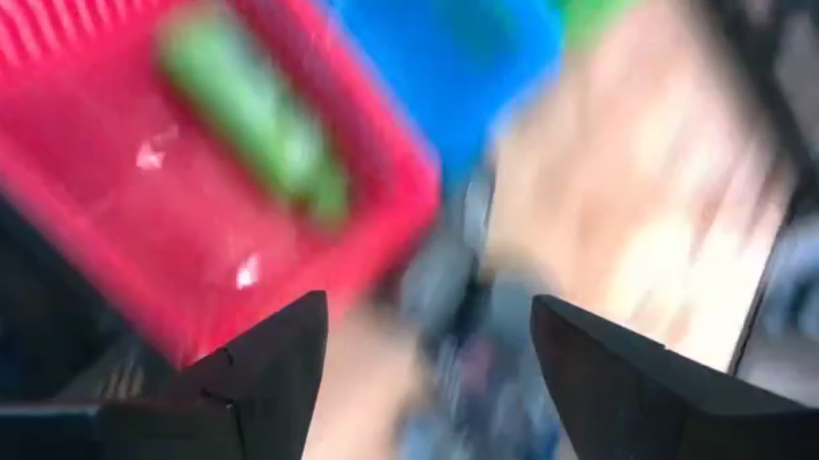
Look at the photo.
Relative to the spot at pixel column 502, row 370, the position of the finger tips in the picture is higher.
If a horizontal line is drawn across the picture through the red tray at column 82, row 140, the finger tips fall below it.
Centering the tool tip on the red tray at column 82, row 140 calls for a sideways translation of 5.1 inches left.
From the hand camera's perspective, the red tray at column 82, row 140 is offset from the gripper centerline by 1.3 inches up.
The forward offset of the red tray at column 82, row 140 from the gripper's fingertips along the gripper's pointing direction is 2.9 inches.
